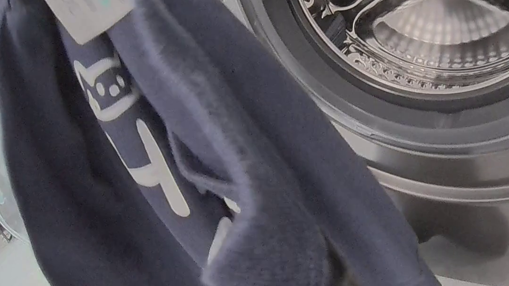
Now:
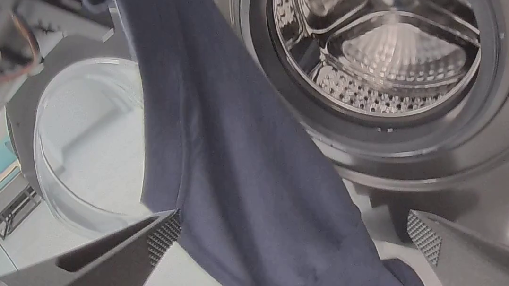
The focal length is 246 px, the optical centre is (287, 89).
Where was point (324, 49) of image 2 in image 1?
[351, 32]
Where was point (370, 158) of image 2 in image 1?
[431, 153]
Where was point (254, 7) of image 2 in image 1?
out of view
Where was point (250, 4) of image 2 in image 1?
out of view
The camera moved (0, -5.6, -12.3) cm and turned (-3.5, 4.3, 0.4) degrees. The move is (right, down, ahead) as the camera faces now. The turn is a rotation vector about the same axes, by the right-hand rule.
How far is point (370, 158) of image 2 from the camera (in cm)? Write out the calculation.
Same point in image 1: (431, 153)
Lens distortion: too large to triangulate
Depth ≈ 35.0 cm
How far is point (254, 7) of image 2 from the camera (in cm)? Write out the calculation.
Same point in image 1: out of view, so can't triangulate
Depth ≈ 31.9 cm
